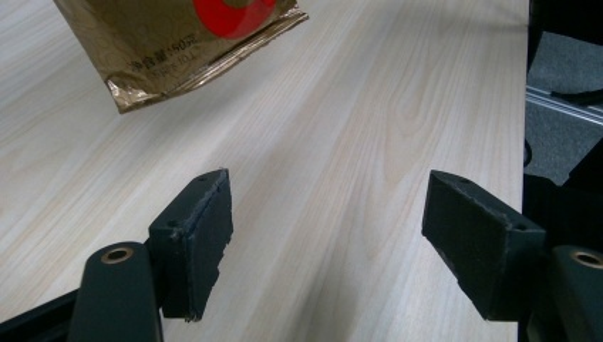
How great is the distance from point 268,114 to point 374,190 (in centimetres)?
7.9

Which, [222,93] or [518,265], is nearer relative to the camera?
[518,265]

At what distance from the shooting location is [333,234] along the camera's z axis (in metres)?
0.151

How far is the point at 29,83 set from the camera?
19.0 cm

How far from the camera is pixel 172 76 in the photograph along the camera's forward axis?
13.6 cm

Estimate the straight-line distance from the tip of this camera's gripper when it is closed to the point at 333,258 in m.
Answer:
0.047

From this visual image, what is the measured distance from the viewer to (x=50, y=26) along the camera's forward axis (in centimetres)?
22.2

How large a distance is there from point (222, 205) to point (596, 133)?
131.0 centimetres

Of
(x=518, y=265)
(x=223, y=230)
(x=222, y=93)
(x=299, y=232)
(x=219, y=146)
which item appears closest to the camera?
(x=518, y=265)

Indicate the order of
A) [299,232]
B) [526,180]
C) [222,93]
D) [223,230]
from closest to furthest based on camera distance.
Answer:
[223,230]
[299,232]
[222,93]
[526,180]

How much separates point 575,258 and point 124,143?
192 millimetres

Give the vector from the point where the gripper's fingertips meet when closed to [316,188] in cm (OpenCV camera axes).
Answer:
(-0.2, 0.3, 5.2)

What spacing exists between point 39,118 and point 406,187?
0.697ft

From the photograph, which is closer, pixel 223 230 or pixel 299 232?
pixel 223 230

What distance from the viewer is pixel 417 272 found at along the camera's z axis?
14.3 centimetres

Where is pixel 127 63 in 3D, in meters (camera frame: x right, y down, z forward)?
(-0.070, -0.044, 0.124)

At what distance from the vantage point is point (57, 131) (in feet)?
0.565

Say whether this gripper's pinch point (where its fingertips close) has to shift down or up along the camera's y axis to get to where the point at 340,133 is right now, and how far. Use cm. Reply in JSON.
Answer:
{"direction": "up", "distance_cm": 2.9}

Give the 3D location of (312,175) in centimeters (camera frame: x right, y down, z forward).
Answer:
(0.7, 0.3, 16.8)

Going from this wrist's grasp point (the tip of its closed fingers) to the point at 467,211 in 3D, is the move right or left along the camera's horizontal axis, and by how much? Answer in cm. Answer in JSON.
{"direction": "right", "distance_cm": 3.3}

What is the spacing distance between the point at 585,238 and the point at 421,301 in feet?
0.742

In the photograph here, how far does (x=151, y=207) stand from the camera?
15.2cm

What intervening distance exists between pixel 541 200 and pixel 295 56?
25.8 centimetres

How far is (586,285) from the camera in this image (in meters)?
0.055

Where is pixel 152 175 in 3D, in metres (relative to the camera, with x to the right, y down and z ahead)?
(-0.077, 0.003, 0.161)

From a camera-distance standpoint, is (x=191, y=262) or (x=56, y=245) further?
(x=56, y=245)

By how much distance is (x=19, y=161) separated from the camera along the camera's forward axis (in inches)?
6.33
